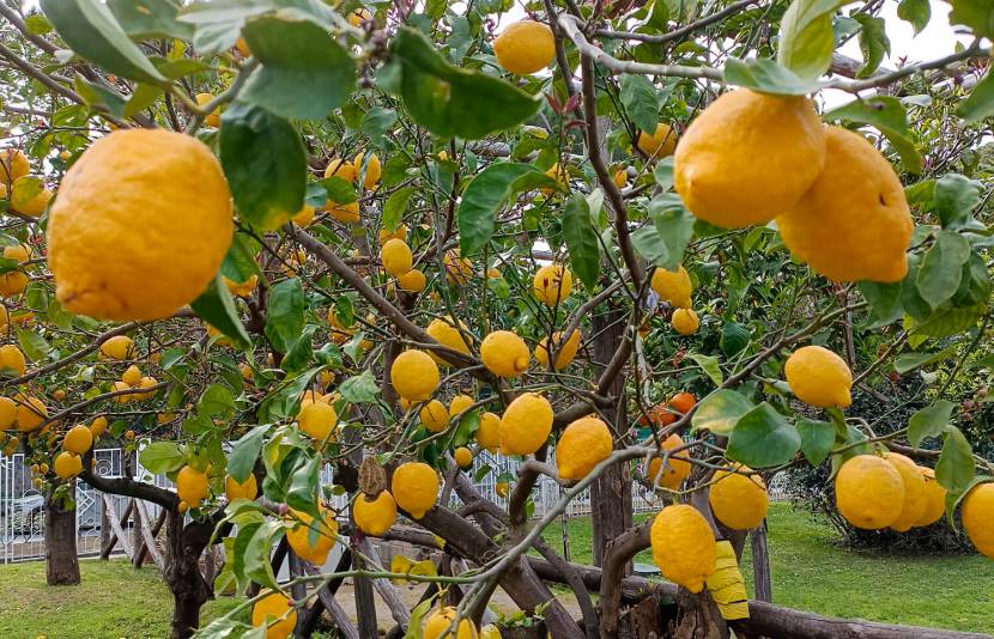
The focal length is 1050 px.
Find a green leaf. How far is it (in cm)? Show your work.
Pixel: (454, 92)
Edges: (391, 53), (515, 125)
Apparent size = sqrt((515 - 391)^2 + (125 - 53)^2) = 143 px
Physical size ≈ 7.5 cm
Distance = focal length * physical size / apparent size = 1050 * 7.5 / 143 = 55.1 cm
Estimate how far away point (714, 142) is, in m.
0.595
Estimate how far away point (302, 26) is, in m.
0.513
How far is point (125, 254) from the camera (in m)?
0.543
